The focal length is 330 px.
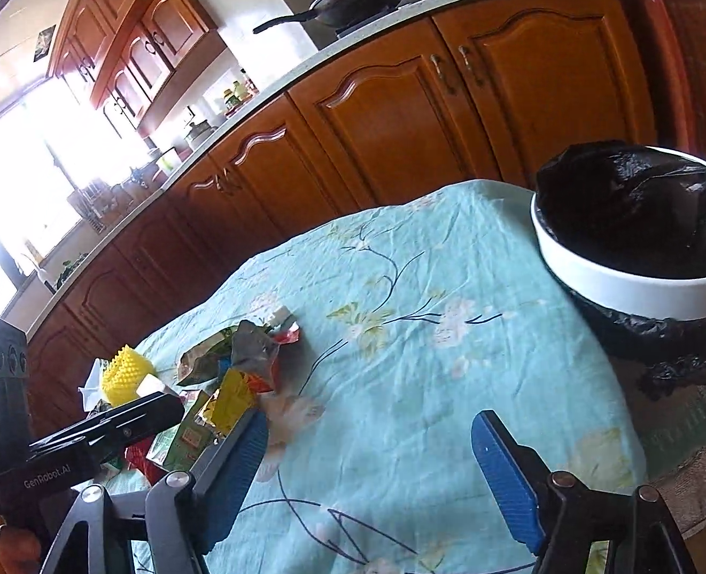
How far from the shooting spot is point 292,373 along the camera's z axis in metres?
0.272

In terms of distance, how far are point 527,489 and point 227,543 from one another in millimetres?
206

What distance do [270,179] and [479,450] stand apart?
44.70 inches

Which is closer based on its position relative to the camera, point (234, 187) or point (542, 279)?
point (542, 279)

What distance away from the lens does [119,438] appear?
13.2 cm

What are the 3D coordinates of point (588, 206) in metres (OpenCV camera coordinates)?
(0.220, -0.084, 0.247)

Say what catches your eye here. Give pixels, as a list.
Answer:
- white-rimmed bin (649, 280)

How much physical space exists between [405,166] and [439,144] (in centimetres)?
12.0

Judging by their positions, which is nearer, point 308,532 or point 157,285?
point 308,532

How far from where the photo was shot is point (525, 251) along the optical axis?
234mm

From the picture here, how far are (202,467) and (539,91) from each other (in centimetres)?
84.1

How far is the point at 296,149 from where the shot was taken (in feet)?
3.161

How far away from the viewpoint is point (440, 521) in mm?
122

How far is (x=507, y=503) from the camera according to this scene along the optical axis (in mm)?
71

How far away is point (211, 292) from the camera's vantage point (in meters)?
1.527

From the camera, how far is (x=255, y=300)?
439 millimetres

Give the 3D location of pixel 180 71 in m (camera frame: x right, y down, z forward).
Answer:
(-0.846, -1.087, 1.201)

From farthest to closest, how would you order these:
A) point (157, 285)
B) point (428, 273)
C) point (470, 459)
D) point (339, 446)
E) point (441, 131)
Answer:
point (157, 285) → point (441, 131) → point (428, 273) → point (339, 446) → point (470, 459)
